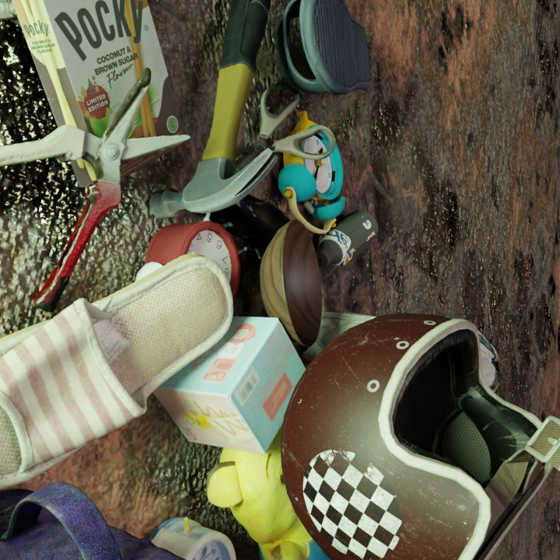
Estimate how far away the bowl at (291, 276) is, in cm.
67.0
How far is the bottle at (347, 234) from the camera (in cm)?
83.9
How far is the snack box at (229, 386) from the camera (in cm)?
64.0
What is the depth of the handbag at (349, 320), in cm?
79.4
